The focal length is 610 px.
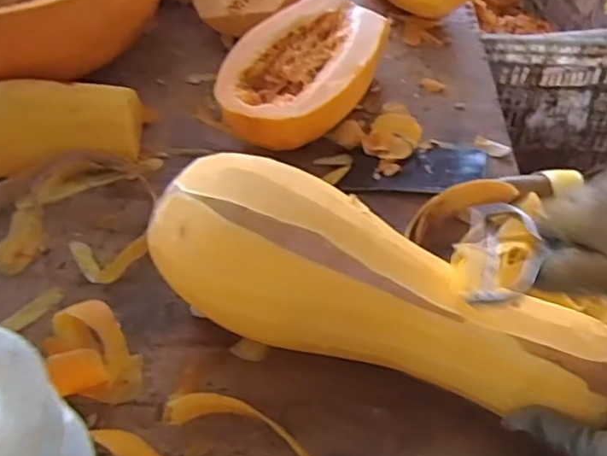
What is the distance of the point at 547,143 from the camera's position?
3.267 feet

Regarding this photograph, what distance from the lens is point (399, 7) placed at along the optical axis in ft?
2.932

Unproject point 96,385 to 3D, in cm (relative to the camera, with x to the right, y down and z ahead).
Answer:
(-16.8, 13.0, 52.1)

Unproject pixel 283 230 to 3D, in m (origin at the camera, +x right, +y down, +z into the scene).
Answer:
(-0.014, 0.002, 0.459)

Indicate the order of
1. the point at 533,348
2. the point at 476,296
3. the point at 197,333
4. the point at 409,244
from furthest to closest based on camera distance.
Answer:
the point at 197,333 > the point at 409,244 > the point at 533,348 > the point at 476,296

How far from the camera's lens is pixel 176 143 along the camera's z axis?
74.5 centimetres

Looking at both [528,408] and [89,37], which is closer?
[528,408]

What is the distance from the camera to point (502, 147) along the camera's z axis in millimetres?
705

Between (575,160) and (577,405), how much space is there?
0.705 metres

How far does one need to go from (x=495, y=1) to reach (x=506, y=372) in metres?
1.074

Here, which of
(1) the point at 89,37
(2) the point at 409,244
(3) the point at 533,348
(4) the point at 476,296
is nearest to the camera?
(4) the point at 476,296

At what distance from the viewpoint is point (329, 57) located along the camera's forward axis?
73.2 cm

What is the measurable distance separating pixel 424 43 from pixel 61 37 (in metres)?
0.447

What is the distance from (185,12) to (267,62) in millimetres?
253

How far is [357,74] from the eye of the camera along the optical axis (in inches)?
26.59

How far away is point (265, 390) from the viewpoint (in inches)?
20.48

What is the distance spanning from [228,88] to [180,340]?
0.905 feet

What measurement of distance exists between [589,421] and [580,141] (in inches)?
27.59

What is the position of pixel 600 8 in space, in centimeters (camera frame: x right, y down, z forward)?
(56.1, -41.5, 113.6)

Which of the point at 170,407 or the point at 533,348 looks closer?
the point at 533,348

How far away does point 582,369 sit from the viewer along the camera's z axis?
0.401 metres

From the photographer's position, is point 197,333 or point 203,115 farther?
point 203,115

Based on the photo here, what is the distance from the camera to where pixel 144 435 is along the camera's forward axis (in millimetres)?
500
